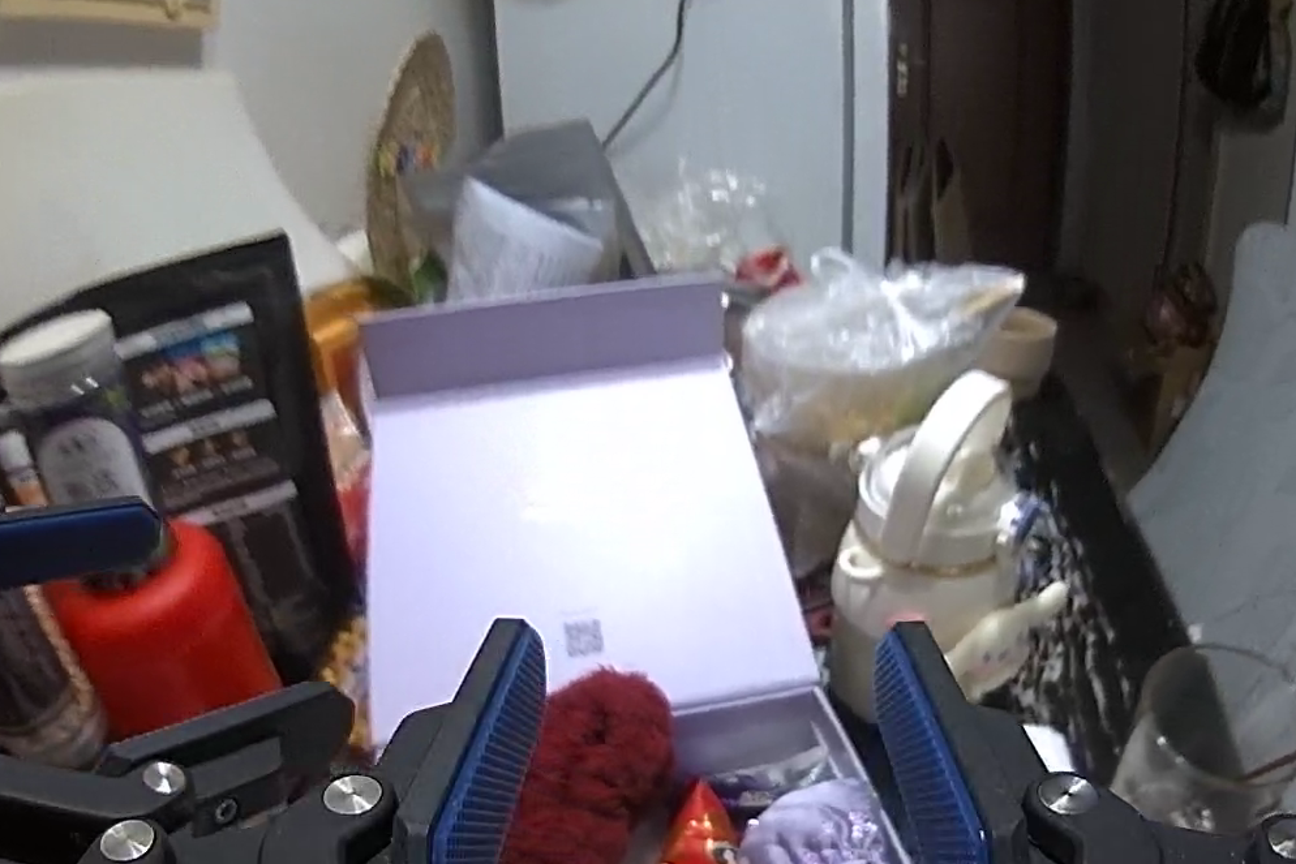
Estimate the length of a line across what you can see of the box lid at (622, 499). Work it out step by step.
Physical size ≈ 22.0 cm
Endpoints: (369, 531), (761, 482)
Size in the image = √((761 - 369)² + (531 - 482)²) = 395 px
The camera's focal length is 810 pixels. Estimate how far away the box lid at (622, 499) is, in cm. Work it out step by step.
Distance from the camera = focal length · physical size / size in the image = 810 · 22.0 / 395 = 45.1 cm
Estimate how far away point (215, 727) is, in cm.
10.8
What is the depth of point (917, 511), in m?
0.34
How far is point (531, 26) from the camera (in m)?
0.92
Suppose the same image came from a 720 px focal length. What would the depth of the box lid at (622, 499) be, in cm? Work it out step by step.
Distance from the camera = focal length · physical size / size in the image = 720 · 22.0 / 395 = 40.1 cm
